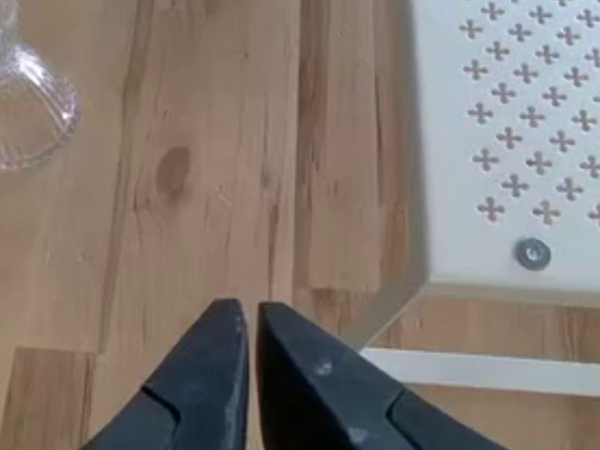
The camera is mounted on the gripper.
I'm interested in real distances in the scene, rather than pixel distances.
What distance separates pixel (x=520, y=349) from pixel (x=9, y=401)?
10 in

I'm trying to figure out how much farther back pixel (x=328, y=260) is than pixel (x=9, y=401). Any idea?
2 in

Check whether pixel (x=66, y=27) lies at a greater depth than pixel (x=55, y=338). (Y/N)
Y

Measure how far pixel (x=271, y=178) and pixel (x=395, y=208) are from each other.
3 in

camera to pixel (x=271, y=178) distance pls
15 in

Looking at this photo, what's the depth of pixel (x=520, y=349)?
14 in

